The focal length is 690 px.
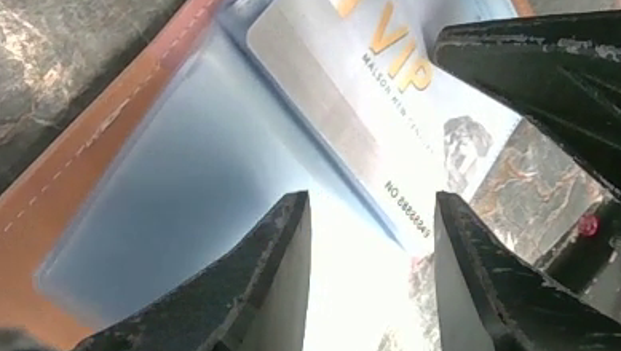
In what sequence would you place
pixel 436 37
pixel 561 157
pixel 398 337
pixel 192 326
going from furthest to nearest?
pixel 561 157 → pixel 398 337 → pixel 436 37 → pixel 192 326

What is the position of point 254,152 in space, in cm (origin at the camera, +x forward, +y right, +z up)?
(15.7, -1.2, 0.5)

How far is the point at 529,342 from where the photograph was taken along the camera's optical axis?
0.238ft

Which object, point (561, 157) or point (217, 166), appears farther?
point (561, 157)

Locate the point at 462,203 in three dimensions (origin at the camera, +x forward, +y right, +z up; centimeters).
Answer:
(13.6, 3.0, -0.5)

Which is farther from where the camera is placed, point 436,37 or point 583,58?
point 436,37

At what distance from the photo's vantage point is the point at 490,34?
15.7 cm

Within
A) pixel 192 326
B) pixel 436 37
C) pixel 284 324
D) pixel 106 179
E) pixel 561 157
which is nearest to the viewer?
pixel 192 326

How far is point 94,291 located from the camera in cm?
14.2

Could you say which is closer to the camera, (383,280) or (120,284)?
(120,284)

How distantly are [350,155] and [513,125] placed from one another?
2.61 inches

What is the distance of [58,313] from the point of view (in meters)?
0.140

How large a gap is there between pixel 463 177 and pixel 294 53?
7.3 centimetres

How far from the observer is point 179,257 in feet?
0.496

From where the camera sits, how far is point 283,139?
0.526 ft

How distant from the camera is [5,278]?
0.436 feet

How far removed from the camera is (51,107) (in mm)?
134

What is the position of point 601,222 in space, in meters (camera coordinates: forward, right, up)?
(0.286, 0.124, -0.020)

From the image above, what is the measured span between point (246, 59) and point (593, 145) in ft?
0.287

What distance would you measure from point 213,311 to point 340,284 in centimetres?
10.1

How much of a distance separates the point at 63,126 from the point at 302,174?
0.055 m

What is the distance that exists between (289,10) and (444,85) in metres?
0.056

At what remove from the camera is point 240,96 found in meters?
0.150
